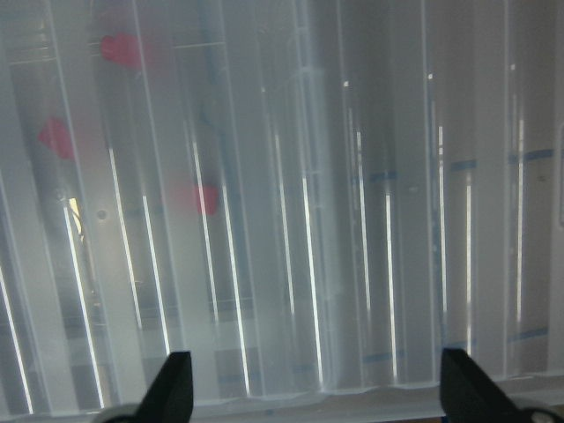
[request] Depth of the surface at 159,394 from the viewer?
Options: 33.2 cm | 11.6 cm | 19.6 cm
[reply] 11.6 cm
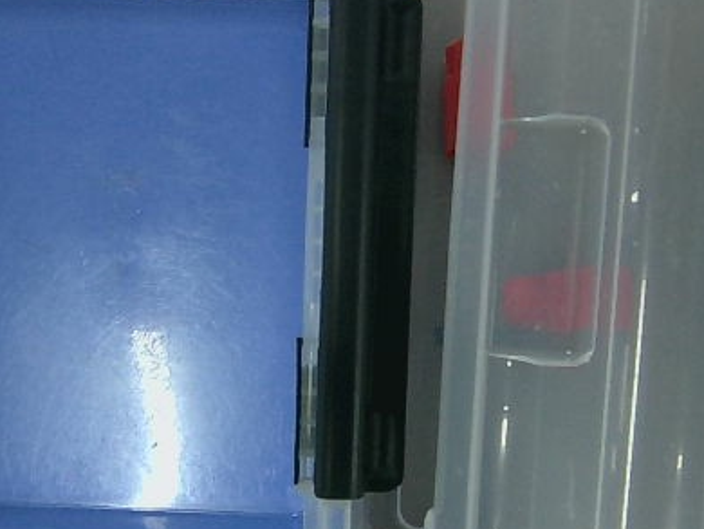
[request] Depth of the surface at 439,55 from the viewer?
Options: 29.5 cm | 45.3 cm | 12.5 cm | 19.2 cm
[reply] 45.3 cm
